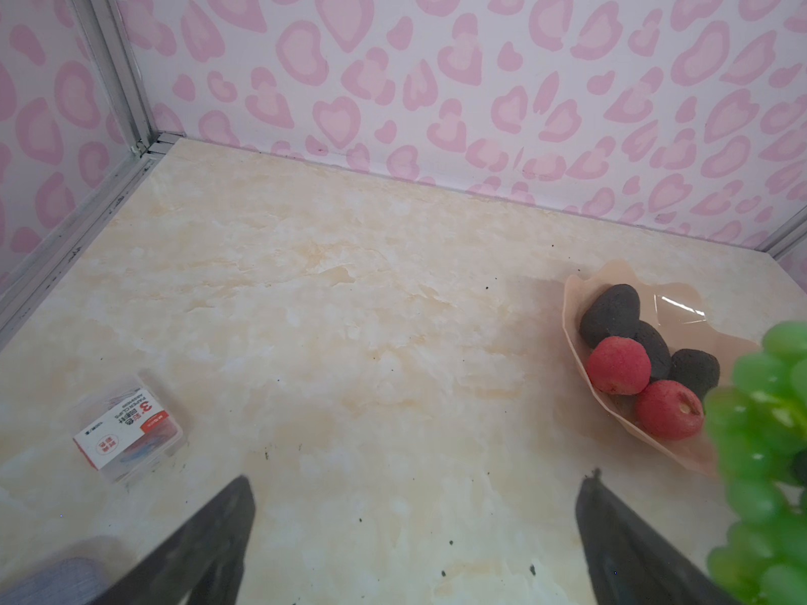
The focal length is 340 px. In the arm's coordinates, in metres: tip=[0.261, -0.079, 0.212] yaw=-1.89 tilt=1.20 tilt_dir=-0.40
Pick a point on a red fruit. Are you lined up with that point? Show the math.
Red fruit: at (618, 363)
Spot straight below the gripper: (346, 577)
Error right in the image ≈ 0.241 m
Error up in the image ≈ 0.156 m
Image right, in the arm's axes = (cos(yaw), sin(yaw)) = (cos(-1.89), sin(-1.89)) = (-0.314, -0.949)
Image up, in the arm's axes = (-sin(yaw), cos(yaw)) = (0.949, -0.314)
Move = error right × image right + error up × image up = 0.241 × (-0.314, -0.949) + 0.156 × (0.949, -0.314) = (0.072, -0.278) m
Target = tip + move = (0.261, -0.079) + (0.072, -0.278) = (0.333, -0.357) m
Distance to move = √(0.072² + (-0.278)²) = 0.287 m
Lined up (within 0.02 m)? 0.287 ≥ 0.02, so no
